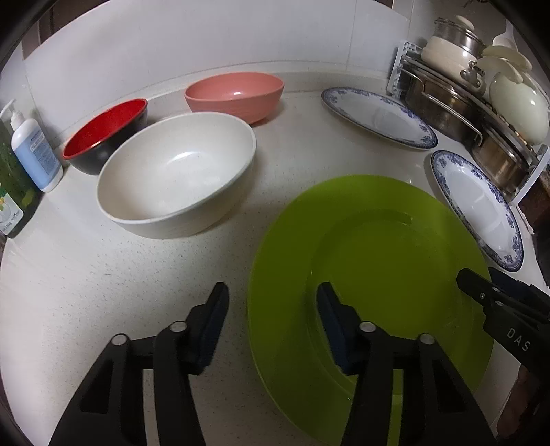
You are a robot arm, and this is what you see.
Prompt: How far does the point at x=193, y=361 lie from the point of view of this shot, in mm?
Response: 62 millimetres

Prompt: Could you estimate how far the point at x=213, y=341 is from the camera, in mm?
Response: 81 millimetres

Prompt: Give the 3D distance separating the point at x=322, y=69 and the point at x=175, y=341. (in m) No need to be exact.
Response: 0.44 metres

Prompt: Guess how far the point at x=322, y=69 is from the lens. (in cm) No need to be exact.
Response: 30 centimetres

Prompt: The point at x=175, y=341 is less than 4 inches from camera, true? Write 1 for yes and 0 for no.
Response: 1

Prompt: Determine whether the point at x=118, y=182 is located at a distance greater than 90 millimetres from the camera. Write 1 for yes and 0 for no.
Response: 1

